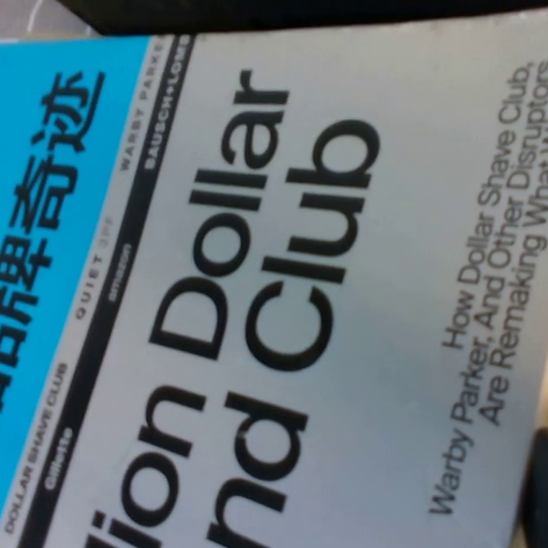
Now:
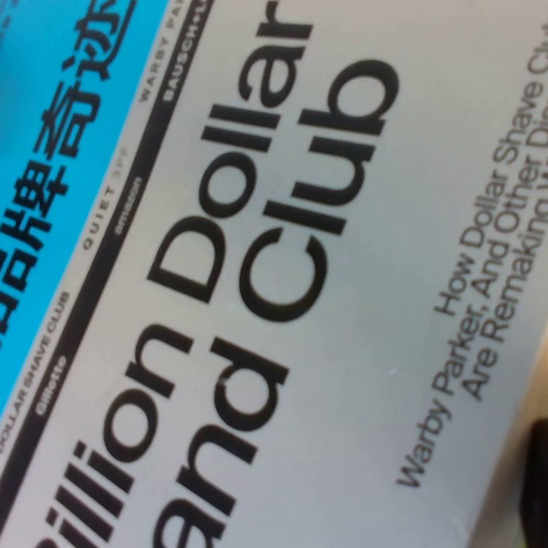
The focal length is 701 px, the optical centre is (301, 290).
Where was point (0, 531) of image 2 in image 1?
out of view
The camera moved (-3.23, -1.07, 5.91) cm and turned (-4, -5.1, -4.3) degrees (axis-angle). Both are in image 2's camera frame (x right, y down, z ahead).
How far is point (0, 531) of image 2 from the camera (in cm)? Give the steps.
Same point in image 1: out of view, so can't triangulate
Depth ≈ 17.7 cm
